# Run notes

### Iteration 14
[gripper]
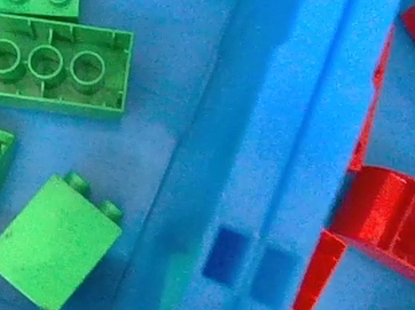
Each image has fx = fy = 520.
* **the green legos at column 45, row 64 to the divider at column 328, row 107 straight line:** 123 mm

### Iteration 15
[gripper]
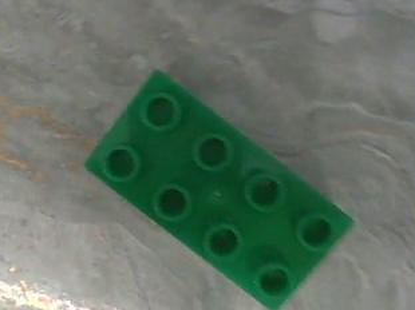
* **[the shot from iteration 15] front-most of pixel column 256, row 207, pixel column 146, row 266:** pixel column 256, row 207

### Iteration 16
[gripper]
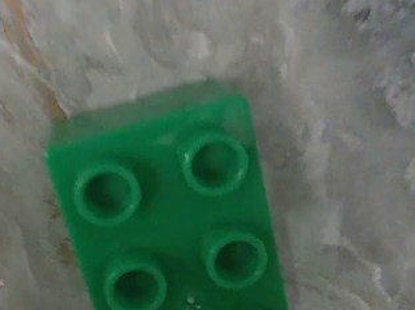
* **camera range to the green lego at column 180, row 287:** 84 mm
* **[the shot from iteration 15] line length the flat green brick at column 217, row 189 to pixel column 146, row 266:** 39 mm

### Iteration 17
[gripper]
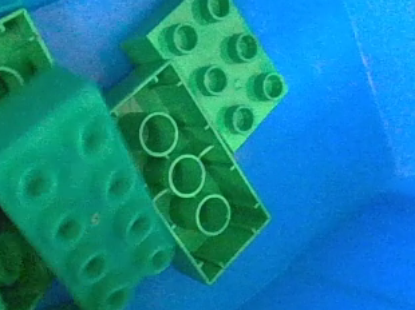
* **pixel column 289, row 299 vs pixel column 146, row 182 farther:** pixel column 289, row 299
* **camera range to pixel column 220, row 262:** 165 mm
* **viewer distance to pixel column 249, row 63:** 169 mm
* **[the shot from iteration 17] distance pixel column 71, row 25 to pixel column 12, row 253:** 69 mm
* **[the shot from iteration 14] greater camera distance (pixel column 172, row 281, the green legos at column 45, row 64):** the green legos at column 45, row 64
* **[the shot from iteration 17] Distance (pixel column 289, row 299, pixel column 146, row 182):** 72 mm
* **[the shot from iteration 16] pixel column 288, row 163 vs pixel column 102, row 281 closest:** pixel column 102, row 281
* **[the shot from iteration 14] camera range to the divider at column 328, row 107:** 115 mm
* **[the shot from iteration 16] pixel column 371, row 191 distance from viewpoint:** 111 mm
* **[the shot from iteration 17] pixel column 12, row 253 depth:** 127 mm
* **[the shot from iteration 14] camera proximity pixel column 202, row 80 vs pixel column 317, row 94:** pixel column 317, row 94
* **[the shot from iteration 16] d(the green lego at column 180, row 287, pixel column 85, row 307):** 30 mm
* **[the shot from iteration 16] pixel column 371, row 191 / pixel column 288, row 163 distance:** 19 mm
